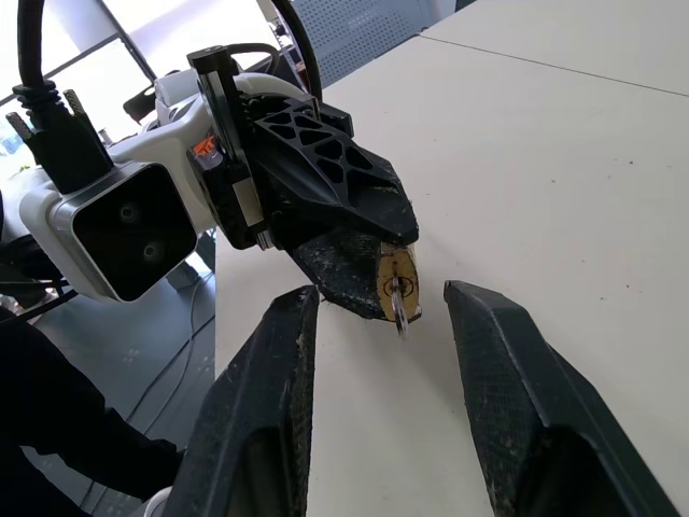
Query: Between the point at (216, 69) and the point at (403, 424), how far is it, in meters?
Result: 0.169 m
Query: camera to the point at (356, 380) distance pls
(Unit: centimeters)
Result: It's 23.1 cm away.
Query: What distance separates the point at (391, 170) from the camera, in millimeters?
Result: It's about 113 mm away.
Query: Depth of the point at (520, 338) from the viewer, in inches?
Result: The point at (520, 338) sits about 2.7 in away.
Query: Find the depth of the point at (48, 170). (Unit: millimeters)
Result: It's about 129 mm away.
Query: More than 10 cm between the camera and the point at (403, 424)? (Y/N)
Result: Y
